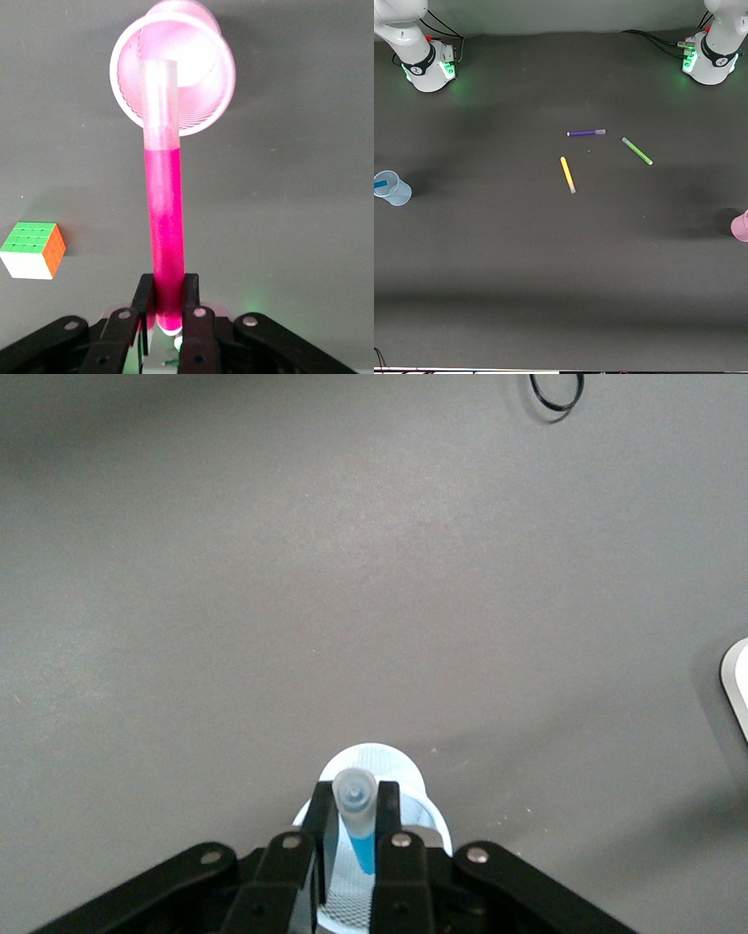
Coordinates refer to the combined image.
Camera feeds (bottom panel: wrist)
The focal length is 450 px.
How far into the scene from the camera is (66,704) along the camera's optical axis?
32.8cm

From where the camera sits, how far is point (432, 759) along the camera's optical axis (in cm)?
33.6

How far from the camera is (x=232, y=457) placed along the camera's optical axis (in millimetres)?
334

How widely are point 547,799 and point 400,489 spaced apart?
0.26 metres

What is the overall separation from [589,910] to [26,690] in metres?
0.38

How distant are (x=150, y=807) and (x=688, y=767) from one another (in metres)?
0.41

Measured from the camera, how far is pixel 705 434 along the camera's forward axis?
13.67 inches

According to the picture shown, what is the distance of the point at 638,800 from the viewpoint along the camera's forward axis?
34.1 cm

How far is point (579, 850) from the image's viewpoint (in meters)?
0.34

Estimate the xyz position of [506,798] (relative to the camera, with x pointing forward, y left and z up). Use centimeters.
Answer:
(33.8, -9.6, -10.7)

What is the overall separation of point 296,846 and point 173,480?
1.012 feet

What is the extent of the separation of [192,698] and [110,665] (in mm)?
65

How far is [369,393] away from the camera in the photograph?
1.112 feet

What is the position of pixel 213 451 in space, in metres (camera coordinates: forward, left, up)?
(0.334, 0.121, 0.152)

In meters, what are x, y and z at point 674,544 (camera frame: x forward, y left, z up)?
(0.345, -0.230, 0.086)

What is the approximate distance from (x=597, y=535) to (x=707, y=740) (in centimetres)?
17.9

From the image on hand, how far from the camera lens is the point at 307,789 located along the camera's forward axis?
333mm

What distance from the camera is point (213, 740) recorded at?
1.086 ft
